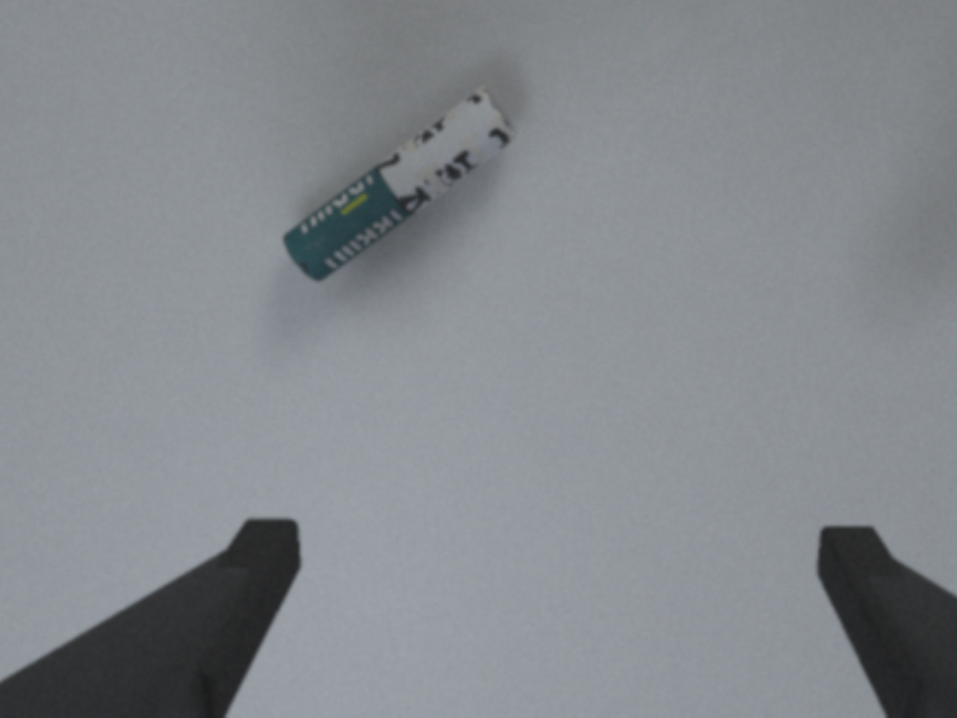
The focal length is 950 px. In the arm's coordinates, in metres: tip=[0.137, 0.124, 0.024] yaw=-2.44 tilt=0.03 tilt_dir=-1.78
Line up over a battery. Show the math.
Battery: pixel (398, 186)
Spot straight below the gripper: (553, 434)
Error right in the image ~ -0.026 m
Error up in the image ~ 0.050 m
Image right, in the arm's axes = (cos(yaw), sin(yaw)) = (cos(-2.44), sin(-2.44)) = (-0.764, -0.645)
Image up, in the arm's axes = (-sin(yaw), cos(yaw)) = (0.645, -0.764)
Move = error right * image right + error up * image up = -0.026 * (-0.764, -0.645) + 0.050 * (0.645, -0.764) = (0.052, -0.021) m
Goal = tip + move = (0.137, 0.124) + (0.052, -0.021) = (0.189, 0.103) m
Length of the move = sqrt(0.052**2 + (-0.021)**2) = 0.056 m
Already lined up (within 0.02 m)? 0.056 >= 0.02, so no
